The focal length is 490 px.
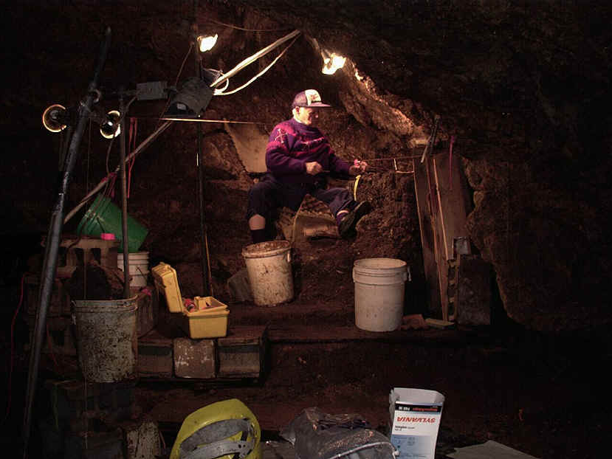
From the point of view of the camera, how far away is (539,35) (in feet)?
12.2

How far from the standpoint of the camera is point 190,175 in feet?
23.4

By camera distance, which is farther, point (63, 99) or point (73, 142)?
point (63, 99)

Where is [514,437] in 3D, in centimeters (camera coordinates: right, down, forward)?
(180, 180, 420)

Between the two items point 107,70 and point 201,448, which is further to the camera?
point 107,70

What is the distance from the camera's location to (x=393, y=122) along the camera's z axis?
6849 millimetres

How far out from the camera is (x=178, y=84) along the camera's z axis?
4.30 m

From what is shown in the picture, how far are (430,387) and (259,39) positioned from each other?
209 inches

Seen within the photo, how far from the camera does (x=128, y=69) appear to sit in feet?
22.6

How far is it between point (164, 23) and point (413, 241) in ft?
15.0

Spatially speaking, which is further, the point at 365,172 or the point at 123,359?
the point at 365,172

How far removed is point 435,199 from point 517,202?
3.60 feet

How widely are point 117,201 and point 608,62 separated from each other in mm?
5786

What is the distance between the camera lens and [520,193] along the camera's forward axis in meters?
4.81

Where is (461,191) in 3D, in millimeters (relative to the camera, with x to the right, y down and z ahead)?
(1802, -442, 5650)

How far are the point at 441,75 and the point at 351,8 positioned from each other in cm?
113

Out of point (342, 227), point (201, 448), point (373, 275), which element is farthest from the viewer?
point (342, 227)

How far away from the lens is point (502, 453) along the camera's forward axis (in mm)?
3605

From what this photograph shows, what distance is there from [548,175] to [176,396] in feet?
13.8

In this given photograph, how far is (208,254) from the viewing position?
710cm

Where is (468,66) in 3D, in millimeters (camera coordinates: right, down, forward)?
(1375, -1384, 4114)

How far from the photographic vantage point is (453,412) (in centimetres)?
459

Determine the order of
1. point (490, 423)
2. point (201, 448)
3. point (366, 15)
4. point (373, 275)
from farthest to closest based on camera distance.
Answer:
point (373, 275) → point (490, 423) → point (366, 15) → point (201, 448)
